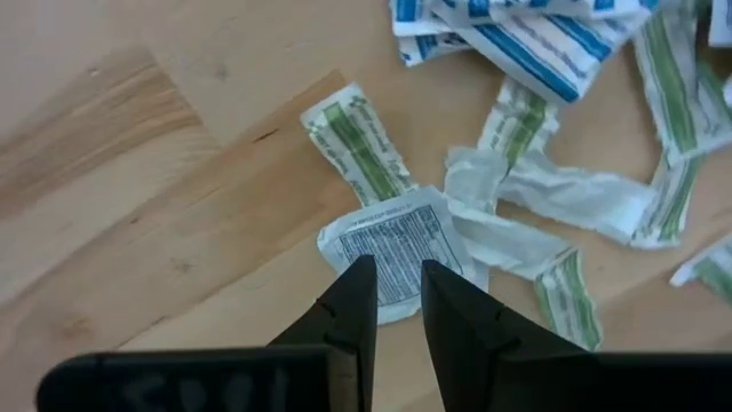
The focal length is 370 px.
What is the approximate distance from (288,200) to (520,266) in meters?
0.094

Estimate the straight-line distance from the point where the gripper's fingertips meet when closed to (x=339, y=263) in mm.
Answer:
41

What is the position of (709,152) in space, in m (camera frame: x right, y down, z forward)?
(0.126, -0.021, 0.136)

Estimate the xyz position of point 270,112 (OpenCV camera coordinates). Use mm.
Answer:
(-33, -33, 124)

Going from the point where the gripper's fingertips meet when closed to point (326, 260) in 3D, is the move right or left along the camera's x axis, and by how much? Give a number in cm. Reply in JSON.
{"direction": "left", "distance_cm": 2.7}

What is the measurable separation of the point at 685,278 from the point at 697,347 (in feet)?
0.136

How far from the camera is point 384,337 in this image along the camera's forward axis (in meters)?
0.158

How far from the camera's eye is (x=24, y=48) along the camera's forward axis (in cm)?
11.4

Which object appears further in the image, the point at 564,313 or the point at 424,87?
the point at 564,313

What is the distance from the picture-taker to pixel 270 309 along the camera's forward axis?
0.151 metres

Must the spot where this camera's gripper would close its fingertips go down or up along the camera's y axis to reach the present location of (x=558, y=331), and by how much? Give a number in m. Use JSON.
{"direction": "down", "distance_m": 0.034}

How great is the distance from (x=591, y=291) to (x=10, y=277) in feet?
0.760

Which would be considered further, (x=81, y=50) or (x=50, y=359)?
(x=50, y=359)

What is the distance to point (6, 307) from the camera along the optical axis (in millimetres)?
144

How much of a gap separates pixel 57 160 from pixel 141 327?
7.1 cm

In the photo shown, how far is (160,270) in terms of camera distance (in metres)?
0.142

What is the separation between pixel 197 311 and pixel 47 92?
0.092m

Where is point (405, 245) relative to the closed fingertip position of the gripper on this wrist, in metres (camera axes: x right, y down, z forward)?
(0.003, -0.006, 0.030)

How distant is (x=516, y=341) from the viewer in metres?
0.061

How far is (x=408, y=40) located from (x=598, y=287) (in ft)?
0.415

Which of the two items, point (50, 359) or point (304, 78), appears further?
point (50, 359)

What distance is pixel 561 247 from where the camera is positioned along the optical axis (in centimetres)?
14.5

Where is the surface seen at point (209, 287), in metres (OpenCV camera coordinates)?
(-0.063, 0.031, 0.146)

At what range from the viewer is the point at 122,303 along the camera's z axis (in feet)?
0.481

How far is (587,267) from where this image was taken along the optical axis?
15.0cm
